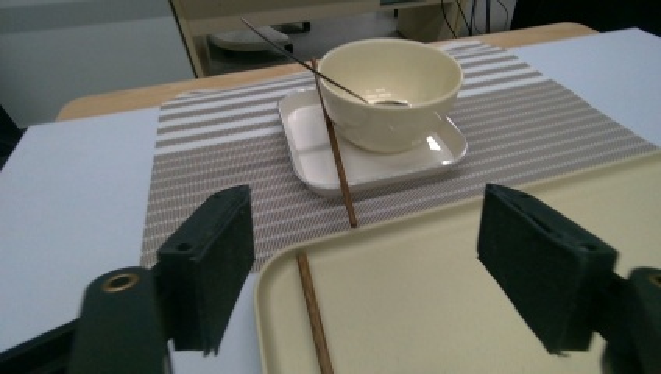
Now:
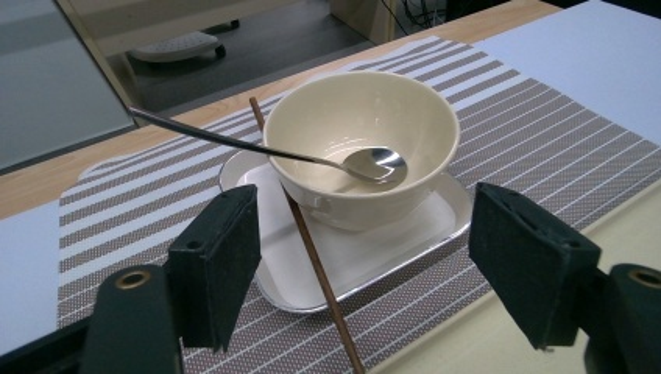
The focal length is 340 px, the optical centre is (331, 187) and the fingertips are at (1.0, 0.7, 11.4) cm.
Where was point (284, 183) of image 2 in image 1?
[326, 102]
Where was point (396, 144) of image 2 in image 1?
[417, 100]
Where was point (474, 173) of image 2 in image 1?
[479, 136]
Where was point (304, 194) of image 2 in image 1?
[341, 106]
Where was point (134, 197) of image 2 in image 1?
[214, 112]
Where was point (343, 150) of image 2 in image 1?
[374, 100]
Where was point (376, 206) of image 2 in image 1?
[388, 118]
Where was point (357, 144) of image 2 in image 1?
[385, 97]
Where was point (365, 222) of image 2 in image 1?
[380, 140]
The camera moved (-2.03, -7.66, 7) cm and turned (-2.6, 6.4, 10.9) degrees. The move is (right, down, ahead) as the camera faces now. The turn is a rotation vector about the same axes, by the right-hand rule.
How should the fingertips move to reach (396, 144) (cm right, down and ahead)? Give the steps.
Same point in image 1: (417, 100)
Lens distortion: small
Without the rotation = (417, 100) rotated by (2.6, -6.4, -10.9) degrees = (359, 74)
Shift in y = 74 - 144 = -70 px
Pixels from centre = 74 - 187 = -113 px
Depth = (focal length * move down - pixels from centre * move ahead) / shift = (340 * (-7.66) - (-113) * 7) / (-70) = (-2604.4 - (-791)) / (-70) = -1813.4 / (-70) = 25.9 cm
Right of the camera = (x - centre x) * depth / focal length = (396 - 331) * 25.9 / 340 = 5.0 cm
Down from the camera = (y - centre y) * depth / focal length = (144 - 187) * 25.9 / 340 = -3.3 cm
Offset = (right, down, depth) - fingertips = (5.0, -3.3, 25.9) - (1.0, 0.7, 11.4) = (4.0, -4.0, 14.5) cm
Would closing now pinch that exact spot? no
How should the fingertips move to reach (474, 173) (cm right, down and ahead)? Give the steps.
Same point in image 1: (479, 136)
Lens distortion: small
Without the rotation = (479, 136) rotated by (2.6, -6.4, -10.9) degrees = (424, 100)
Shift in y = 100 - 173 = -73 px
Pixels from centre = 100 - 187 = -87 px
Depth = (focal length * move down - pixels from centre * move ahead) / shift = (340 * (-7.66) - (-87) * 7) / (-73) = (-2604.4 - (-609)) / (-73) = -1995.4 / (-73) = 27.3 cm
Right of the camera = (x - centre x) * depth / focal length = (474 - 331) * 27.3 / 340 = 11.5 cm
Down from the camera = (y - centre y) * depth / focal length = (173 - 187) * 27.3 / 340 = -1.1 cm
Offset = (right, down, depth) - fingertips = (11.5, -1.1, 27.3) - (1.0, 0.7, 11.4) = (10.5, -1.8, 15.9) cm
Would closing now pinch that exact spot? no
